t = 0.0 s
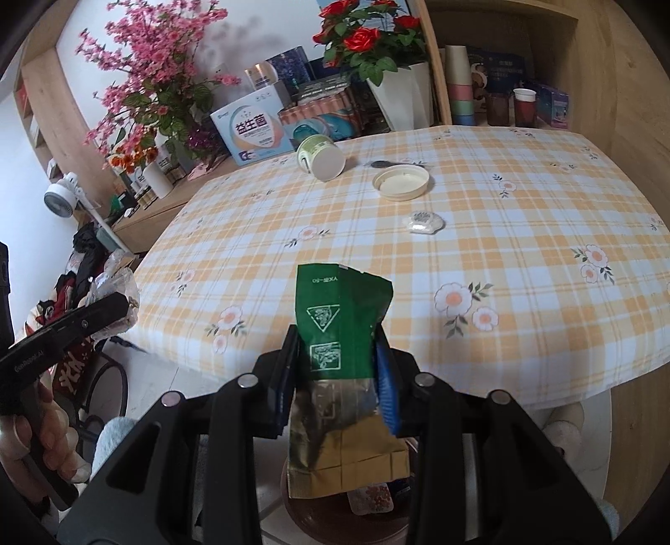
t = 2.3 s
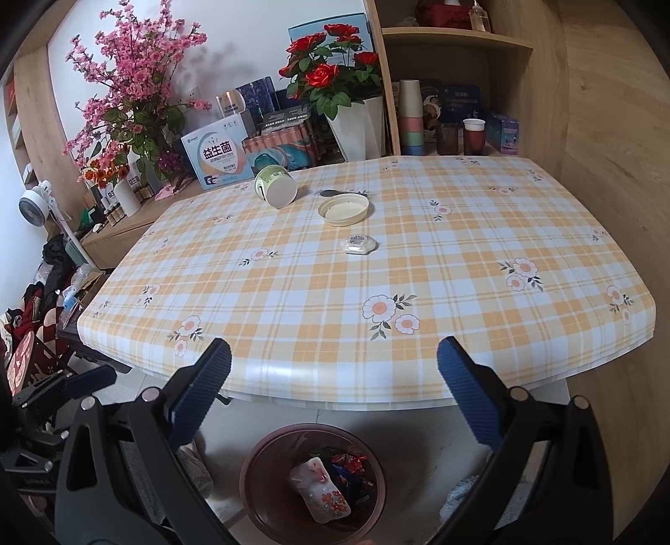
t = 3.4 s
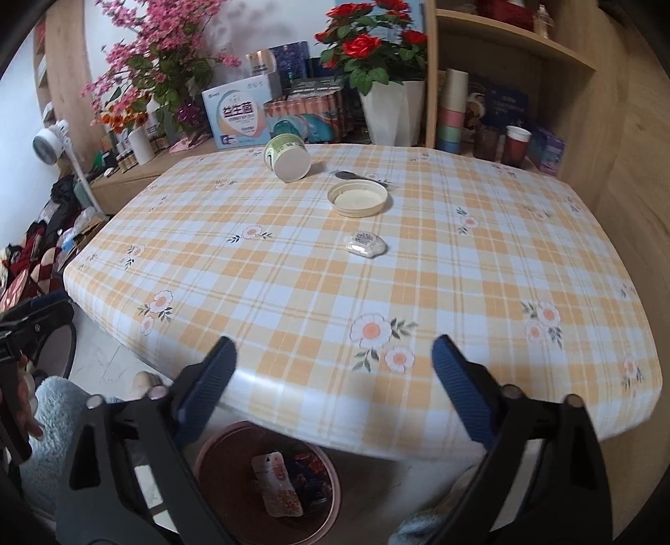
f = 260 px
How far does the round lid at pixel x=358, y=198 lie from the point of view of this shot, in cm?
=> 39.4cm
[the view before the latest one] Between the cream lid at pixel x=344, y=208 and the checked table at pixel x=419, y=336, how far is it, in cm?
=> 28.6cm
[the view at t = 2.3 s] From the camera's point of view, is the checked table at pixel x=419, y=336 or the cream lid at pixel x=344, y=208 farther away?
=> The cream lid
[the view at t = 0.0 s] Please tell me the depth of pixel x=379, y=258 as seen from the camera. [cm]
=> 30.2cm
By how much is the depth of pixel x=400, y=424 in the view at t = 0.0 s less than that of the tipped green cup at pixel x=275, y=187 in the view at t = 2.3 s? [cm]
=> 41.9cm
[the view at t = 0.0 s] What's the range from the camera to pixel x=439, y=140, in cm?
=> 47.1cm
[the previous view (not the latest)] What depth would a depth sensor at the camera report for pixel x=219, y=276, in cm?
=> 39.7cm
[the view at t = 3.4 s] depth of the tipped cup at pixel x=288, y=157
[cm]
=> 41.6cm
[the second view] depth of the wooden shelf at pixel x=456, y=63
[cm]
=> 62.2cm
